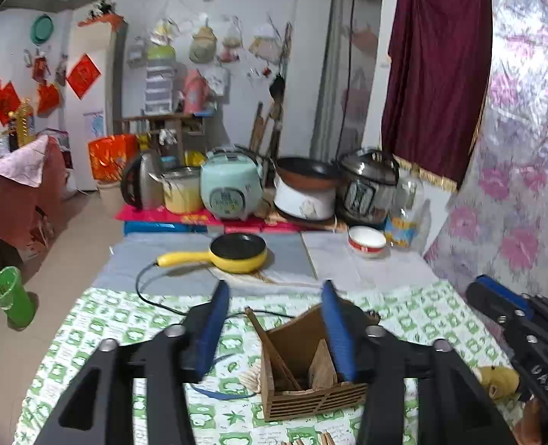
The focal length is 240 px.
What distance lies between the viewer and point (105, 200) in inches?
59.42

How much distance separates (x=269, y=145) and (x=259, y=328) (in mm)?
2150

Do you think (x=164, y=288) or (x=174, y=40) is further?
(x=174, y=40)

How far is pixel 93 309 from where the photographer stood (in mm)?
378

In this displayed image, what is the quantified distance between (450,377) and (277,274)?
55.0cm

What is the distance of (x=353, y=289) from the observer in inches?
21.71

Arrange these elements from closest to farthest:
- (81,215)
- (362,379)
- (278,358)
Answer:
(362,379)
(278,358)
(81,215)

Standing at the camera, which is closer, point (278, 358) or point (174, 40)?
point (278, 358)

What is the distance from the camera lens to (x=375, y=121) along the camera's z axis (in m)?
1.057

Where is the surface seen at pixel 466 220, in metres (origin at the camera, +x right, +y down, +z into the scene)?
(0.574, -0.009, 0.535)

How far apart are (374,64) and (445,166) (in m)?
1.942

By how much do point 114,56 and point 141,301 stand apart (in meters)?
2.284

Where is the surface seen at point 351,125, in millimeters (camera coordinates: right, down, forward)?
(774, -974, 2129)

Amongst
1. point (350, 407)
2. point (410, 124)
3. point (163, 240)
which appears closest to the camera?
point (350, 407)

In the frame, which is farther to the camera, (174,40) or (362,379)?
(174,40)

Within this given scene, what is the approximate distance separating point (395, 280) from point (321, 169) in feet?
1.627

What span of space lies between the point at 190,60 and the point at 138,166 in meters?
1.623

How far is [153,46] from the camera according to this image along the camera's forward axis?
5.043 feet

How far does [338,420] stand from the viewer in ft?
0.810

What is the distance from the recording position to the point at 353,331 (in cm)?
8.1

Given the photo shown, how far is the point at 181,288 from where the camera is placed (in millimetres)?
500

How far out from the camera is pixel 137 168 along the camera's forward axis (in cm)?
76.7

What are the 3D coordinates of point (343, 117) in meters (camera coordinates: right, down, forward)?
(0.677, -1.032, 2.086)
